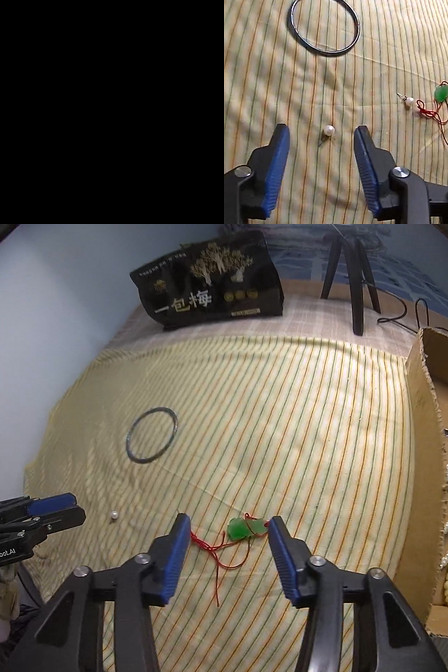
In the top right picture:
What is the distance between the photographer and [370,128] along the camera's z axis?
18.6 centimetres

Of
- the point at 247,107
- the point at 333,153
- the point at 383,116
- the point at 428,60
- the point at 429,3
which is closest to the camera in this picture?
the point at 247,107

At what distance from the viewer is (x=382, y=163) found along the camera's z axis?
0.09m

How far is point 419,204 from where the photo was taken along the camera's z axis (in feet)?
0.21

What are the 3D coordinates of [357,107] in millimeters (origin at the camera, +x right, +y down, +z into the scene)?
(18, -4, 185)

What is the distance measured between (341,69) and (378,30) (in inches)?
2.56

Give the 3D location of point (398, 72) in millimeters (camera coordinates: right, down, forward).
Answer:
(63, -38, 207)

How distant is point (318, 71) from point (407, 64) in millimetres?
98

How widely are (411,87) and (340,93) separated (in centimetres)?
7.9

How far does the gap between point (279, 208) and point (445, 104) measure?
197 mm

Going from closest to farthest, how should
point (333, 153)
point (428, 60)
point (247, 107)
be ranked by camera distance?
1. point (247, 107)
2. point (333, 153)
3. point (428, 60)

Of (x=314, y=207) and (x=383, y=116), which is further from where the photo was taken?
(x=383, y=116)

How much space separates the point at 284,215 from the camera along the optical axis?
14.9 centimetres

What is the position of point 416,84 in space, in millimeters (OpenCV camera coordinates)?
(84, -26, 213)

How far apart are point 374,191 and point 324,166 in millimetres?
93

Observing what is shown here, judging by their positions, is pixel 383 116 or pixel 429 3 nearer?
pixel 383 116

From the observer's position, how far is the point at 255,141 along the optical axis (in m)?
0.15

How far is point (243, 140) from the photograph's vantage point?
14.6 centimetres

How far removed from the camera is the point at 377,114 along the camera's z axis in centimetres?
19.1

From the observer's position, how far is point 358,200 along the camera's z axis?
17.2 cm

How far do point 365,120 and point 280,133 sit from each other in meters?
0.10

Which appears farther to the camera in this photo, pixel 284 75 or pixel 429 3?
pixel 429 3

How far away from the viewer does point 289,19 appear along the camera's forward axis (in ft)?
0.57
